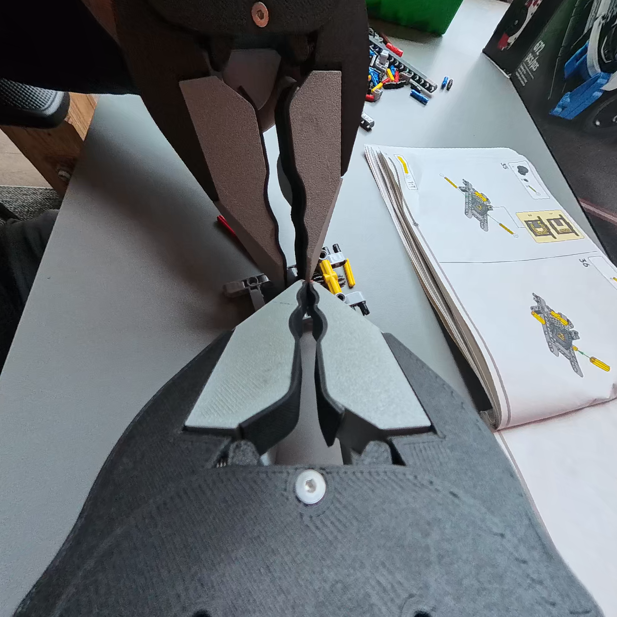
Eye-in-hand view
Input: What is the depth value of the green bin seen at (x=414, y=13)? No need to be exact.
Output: 15 in
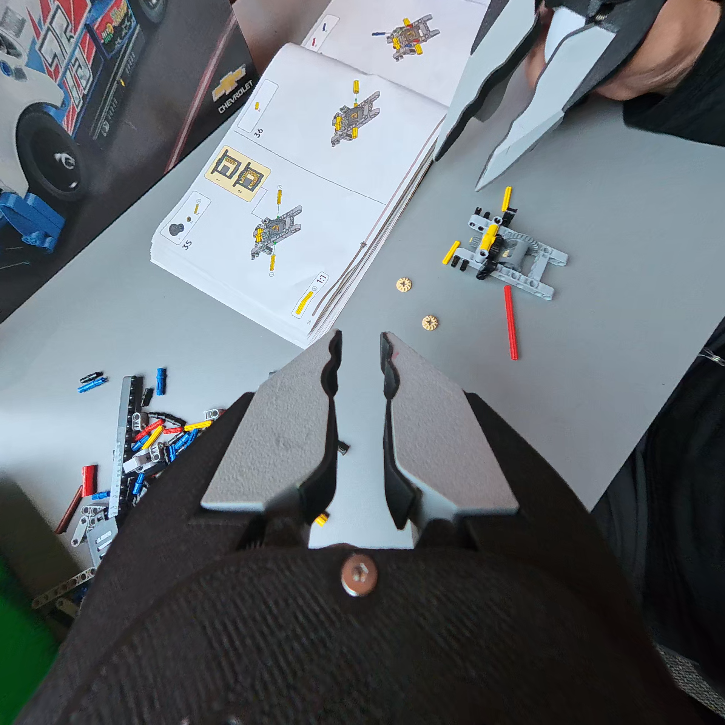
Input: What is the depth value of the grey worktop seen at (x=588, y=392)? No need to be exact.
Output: 9 in
